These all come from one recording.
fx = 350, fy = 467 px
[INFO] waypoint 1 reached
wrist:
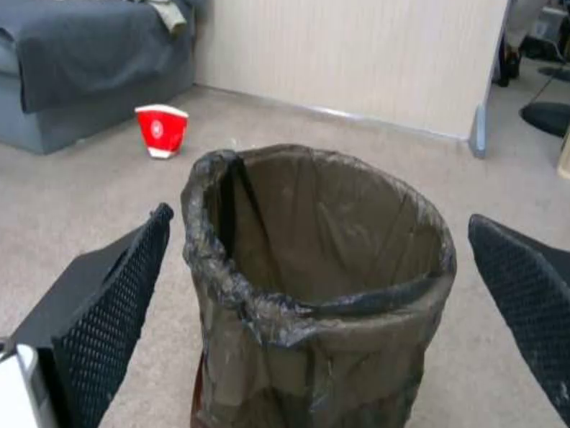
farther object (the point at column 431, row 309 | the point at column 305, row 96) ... the point at column 305, row 96
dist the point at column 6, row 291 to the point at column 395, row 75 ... 1.276 metres
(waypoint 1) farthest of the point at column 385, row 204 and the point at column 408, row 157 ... the point at column 408, row 157
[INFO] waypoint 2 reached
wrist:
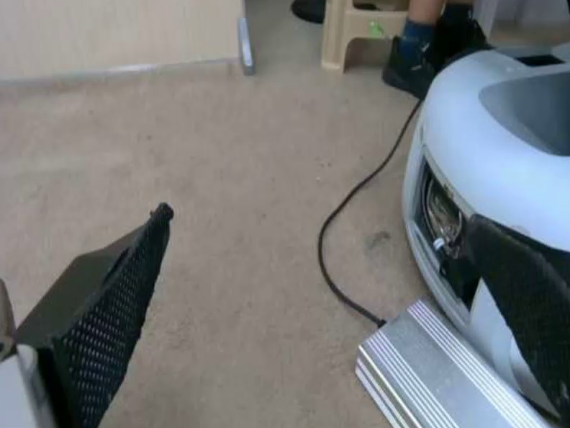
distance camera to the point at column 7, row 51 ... 1.138 metres
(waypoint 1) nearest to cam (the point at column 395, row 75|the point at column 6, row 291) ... the point at column 6, row 291
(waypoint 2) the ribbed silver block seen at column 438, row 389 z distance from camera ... 0.408 metres
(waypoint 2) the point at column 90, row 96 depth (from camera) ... 1.105 metres
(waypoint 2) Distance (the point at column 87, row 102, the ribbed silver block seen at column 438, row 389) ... 1.109 metres
